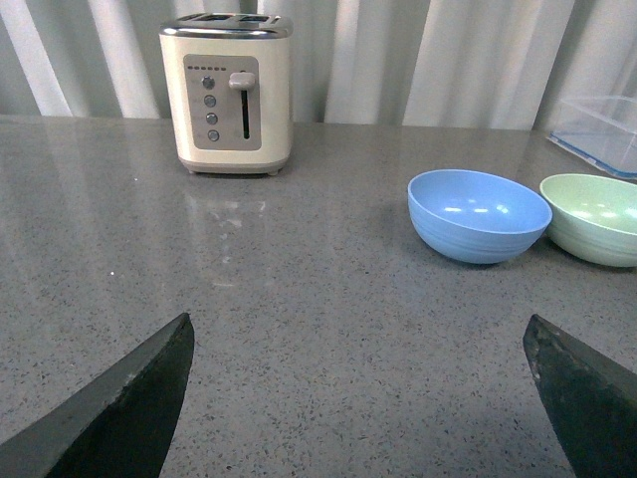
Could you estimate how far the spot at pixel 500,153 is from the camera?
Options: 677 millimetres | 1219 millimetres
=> 677 millimetres
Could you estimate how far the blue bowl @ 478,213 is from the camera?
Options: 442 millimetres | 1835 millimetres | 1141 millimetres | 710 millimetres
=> 442 millimetres
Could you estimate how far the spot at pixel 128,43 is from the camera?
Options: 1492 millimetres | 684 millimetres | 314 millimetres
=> 684 millimetres
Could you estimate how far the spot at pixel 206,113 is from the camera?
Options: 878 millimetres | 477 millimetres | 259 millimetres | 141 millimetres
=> 477 millimetres
